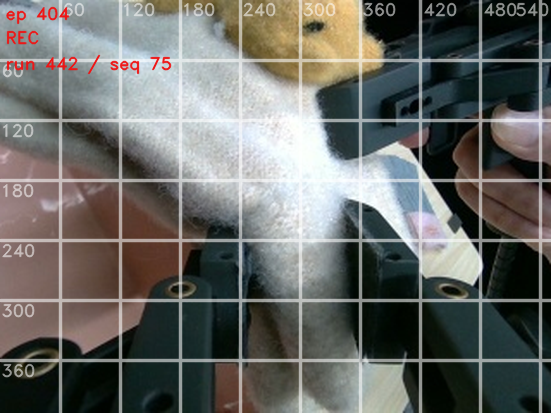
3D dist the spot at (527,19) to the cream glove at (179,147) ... 14 centimetres.
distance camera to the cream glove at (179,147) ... 8 centimetres.
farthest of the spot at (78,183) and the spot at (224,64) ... The spot at (78,183).
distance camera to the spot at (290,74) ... 11 centimetres.
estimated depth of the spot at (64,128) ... 9 centimetres.
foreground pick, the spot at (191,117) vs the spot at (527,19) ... The spot at (191,117).
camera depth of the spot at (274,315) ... 9 centimetres.
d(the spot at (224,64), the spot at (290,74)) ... 3 centimetres.
